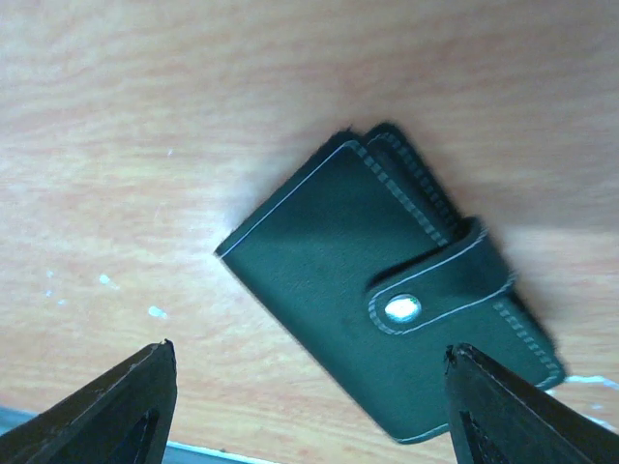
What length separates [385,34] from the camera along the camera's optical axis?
0.359 ft

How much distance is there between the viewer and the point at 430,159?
121 mm

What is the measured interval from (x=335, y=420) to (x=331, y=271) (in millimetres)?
99

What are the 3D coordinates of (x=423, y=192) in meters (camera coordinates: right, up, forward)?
(0.035, 0.011, 0.113)

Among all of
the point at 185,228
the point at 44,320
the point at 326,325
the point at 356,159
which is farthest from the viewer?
the point at 44,320

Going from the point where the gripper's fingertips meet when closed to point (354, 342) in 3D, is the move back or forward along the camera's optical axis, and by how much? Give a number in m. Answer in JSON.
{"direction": "forward", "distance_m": 0.036}

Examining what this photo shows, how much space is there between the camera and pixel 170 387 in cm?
9.4

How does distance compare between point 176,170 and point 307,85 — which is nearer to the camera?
point 307,85

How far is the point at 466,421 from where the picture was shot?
0.271 ft

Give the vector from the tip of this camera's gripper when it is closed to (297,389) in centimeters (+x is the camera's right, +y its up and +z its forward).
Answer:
(-0.5, -4.2, 8.4)

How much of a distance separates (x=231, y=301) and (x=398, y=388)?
7.7 cm

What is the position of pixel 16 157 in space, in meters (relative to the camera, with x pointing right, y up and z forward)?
(-0.126, 0.032, 0.164)

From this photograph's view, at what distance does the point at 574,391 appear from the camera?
142mm

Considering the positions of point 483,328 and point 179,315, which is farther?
point 179,315

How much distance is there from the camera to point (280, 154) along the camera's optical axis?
0.133m

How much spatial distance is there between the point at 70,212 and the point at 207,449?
152 millimetres

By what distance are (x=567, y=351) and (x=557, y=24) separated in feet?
0.357

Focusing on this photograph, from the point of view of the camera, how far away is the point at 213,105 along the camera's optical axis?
0.132 m

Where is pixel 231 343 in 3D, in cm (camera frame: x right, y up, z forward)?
(-3.5, -5.3, 17.7)

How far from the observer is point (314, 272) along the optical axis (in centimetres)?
12.3

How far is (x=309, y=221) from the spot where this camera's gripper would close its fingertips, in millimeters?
42

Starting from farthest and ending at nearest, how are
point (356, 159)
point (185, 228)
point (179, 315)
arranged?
point (179, 315) → point (185, 228) → point (356, 159)

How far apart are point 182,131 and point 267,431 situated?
0.156 m

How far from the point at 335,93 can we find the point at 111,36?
0.081m

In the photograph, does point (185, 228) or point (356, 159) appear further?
point (185, 228)

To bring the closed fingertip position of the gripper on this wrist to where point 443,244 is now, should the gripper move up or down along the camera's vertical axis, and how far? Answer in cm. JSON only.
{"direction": "up", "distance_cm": 3.0}

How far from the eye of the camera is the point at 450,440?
16.9 centimetres
